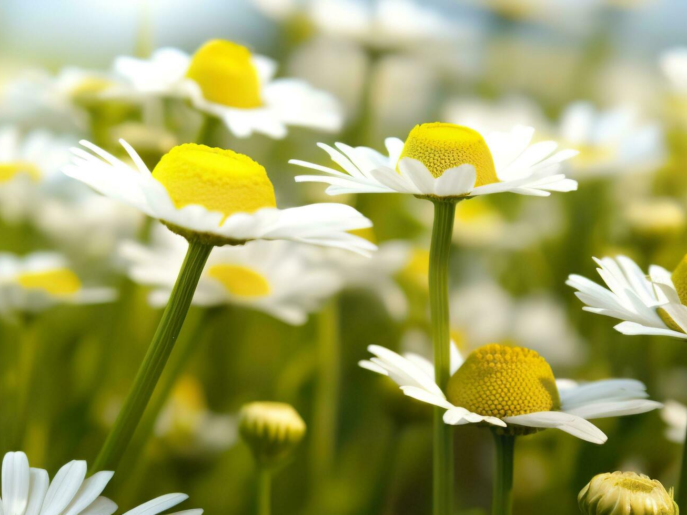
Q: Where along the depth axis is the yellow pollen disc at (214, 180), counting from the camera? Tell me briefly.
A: Somewhere near 4.2 in.
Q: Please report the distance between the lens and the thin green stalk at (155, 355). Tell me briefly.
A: Depth: 4.3 in.
